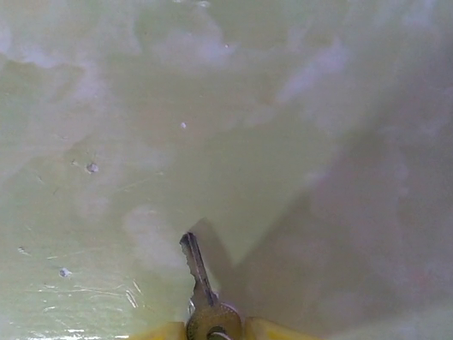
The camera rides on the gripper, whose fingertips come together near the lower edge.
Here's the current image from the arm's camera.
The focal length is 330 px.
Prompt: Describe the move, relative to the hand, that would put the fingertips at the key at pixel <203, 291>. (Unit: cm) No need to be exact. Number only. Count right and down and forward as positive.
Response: (0, -1, 1)

